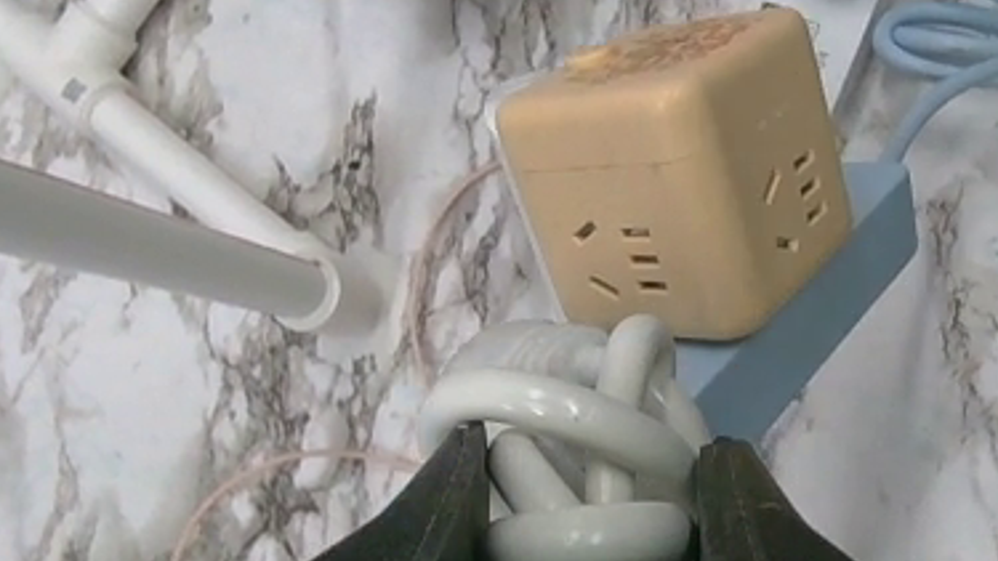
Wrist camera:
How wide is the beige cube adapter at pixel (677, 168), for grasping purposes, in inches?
2.8 in.

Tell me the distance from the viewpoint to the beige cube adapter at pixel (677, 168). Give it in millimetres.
205 mm.

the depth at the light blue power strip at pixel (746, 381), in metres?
0.231 m.

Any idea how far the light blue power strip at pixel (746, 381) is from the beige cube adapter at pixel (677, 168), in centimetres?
5.3 cm.

